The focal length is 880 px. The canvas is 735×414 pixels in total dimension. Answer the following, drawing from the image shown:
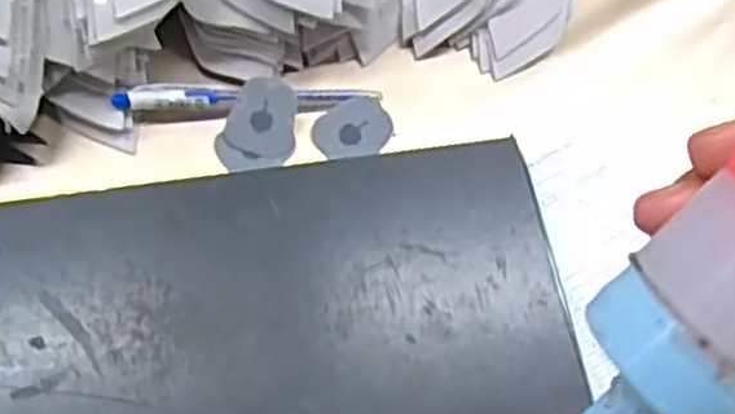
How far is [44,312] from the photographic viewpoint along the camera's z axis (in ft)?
1.26

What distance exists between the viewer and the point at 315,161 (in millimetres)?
451

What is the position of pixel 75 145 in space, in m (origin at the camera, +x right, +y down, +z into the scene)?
(-0.150, -0.032, 0.447)

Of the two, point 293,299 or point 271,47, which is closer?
point 293,299

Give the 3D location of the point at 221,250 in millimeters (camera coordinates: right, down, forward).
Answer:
(-68, 20, 406)

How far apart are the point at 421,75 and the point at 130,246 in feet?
0.60

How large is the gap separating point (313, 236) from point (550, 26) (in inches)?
6.96

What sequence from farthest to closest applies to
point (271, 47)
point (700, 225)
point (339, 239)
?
1. point (271, 47)
2. point (339, 239)
3. point (700, 225)

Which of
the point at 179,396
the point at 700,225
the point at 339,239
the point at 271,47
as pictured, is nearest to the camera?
the point at 700,225

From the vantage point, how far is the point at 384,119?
18.14 inches

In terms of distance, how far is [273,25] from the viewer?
0.45 metres

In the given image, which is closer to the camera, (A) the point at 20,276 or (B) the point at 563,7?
(A) the point at 20,276

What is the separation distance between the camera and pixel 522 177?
43.6 cm

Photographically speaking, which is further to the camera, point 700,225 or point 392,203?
point 392,203

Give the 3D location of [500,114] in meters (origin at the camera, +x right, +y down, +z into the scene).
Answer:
(0.068, -0.048, 0.472)

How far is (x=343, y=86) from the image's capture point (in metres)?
0.47

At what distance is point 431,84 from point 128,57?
159 millimetres

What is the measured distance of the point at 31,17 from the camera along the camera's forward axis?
423 millimetres

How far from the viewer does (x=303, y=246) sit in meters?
0.41

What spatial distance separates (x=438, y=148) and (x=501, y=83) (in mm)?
54

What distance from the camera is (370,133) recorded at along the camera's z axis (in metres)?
0.46

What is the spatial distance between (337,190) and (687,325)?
26.5 centimetres
